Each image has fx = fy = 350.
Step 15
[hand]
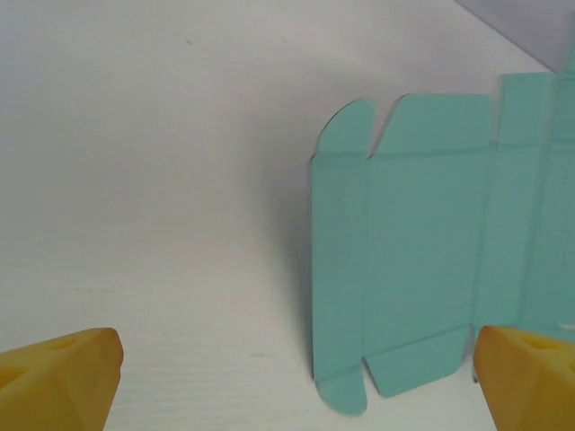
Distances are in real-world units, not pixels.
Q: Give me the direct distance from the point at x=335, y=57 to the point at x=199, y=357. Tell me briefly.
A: Just about 279 millimetres.
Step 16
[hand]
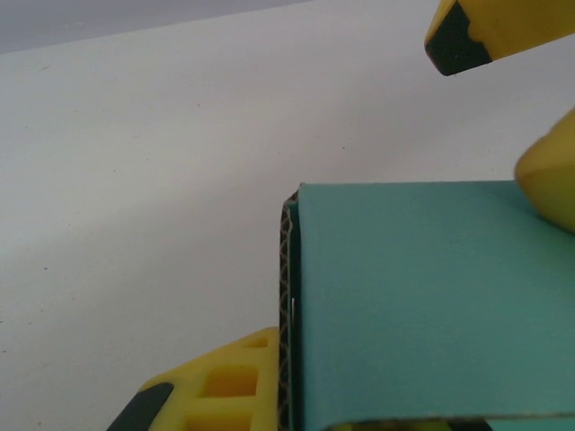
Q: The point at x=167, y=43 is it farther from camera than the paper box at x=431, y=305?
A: yes
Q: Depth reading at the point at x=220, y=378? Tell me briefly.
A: It's roughly 72 millimetres from the lens.
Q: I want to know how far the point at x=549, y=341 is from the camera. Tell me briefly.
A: 61 millimetres or so.
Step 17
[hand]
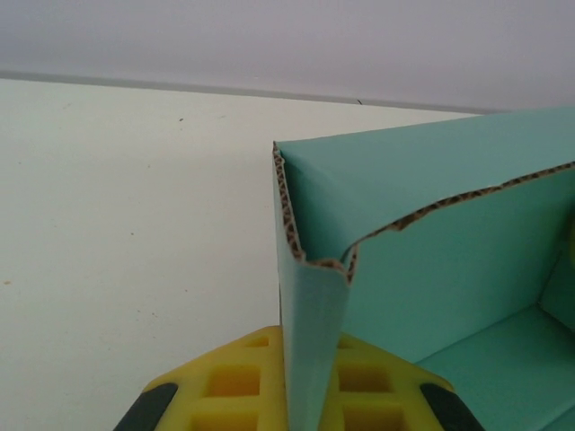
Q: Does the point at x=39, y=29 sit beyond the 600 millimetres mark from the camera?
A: no
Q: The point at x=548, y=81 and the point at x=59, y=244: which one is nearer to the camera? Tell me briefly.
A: The point at x=59, y=244, it seems.
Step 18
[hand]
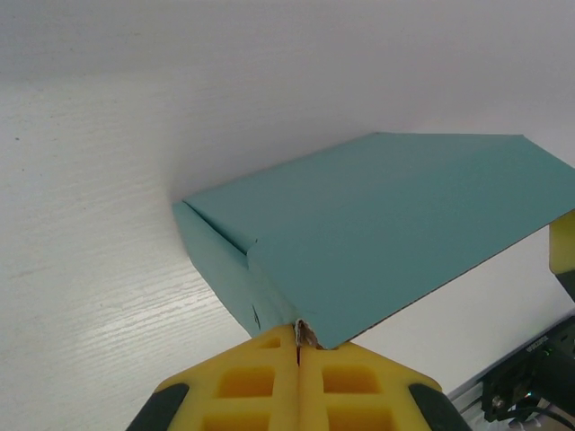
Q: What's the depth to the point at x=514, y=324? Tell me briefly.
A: I'd estimate 413 millimetres.
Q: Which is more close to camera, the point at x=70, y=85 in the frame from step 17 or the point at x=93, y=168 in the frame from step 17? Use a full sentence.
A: The point at x=93, y=168 in the frame from step 17 is nearer the lens.
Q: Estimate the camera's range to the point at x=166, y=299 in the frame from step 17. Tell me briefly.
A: Roughly 254 millimetres from the viewpoint.
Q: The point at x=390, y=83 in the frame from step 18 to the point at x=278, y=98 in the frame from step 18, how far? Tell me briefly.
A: Best guess: 92 millimetres.
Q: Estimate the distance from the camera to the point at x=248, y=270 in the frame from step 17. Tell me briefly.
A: Close to 282 millimetres.
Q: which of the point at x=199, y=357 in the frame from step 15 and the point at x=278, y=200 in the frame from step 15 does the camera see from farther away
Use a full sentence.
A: The point at x=278, y=200 in the frame from step 15 lies farther out.
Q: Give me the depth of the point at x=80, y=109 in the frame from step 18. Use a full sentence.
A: The point at x=80, y=109 in the frame from step 18 sits about 166 millimetres away.
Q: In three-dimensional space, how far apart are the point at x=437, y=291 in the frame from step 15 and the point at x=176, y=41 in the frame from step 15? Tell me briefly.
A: ~253 millimetres
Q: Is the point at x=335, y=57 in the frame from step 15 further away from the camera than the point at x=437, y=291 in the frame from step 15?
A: yes
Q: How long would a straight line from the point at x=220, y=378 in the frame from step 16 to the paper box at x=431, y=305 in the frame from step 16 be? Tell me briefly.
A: Approximately 45 millimetres.
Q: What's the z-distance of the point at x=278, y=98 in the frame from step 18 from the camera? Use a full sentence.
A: The camera is 213 millimetres from the point at x=278, y=98 in the frame from step 18.
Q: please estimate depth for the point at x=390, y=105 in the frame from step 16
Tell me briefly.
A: 288 millimetres, roughly.
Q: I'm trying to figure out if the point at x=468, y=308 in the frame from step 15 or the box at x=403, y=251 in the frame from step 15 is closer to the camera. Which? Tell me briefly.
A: It's the box at x=403, y=251 in the frame from step 15.
